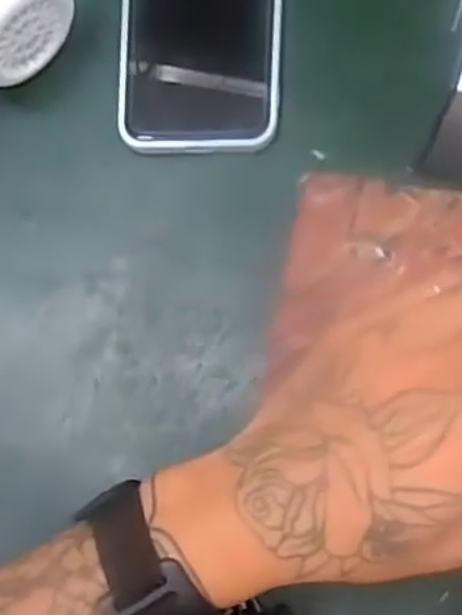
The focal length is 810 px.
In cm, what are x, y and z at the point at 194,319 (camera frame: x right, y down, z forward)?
(-1.8, 0.6, 38.9)

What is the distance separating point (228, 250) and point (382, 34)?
0.123 m

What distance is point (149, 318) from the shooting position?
1.277 ft

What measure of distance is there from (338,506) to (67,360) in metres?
0.169

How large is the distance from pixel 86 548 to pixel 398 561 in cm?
11.4

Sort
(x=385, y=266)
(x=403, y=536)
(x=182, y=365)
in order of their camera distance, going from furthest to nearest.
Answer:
(x=182, y=365), (x=385, y=266), (x=403, y=536)

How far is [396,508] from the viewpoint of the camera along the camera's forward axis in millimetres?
263

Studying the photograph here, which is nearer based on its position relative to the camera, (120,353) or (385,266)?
(385,266)

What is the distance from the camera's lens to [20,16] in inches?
14.77

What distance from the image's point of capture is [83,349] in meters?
0.388

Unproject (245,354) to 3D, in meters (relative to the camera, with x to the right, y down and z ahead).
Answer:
(0.007, 0.023, 0.386)

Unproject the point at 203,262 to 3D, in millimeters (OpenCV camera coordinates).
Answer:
(-13, -20, 392)

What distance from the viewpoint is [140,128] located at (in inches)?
15.75

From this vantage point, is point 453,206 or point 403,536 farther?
point 453,206

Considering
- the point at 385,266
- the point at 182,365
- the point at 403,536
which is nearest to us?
the point at 403,536

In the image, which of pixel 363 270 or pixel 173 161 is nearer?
pixel 363 270

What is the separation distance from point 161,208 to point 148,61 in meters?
0.068

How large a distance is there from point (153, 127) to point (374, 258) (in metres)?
0.127

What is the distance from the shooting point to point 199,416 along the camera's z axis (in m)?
0.380

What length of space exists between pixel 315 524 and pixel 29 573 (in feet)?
0.362

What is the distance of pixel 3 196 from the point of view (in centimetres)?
40.5

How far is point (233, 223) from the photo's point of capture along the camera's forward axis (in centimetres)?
39.3

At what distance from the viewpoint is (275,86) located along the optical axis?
400 millimetres
